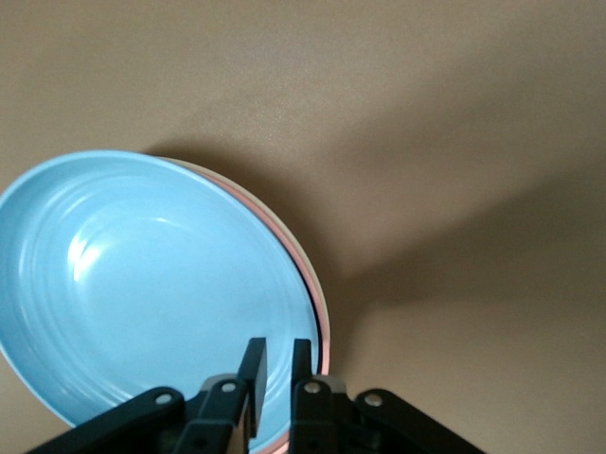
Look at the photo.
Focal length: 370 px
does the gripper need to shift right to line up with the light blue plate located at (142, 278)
no
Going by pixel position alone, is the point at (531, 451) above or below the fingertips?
below
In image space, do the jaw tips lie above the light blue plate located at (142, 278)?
no
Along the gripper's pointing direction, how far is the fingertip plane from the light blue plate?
~2.3 inches
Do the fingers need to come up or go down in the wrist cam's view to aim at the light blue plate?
up
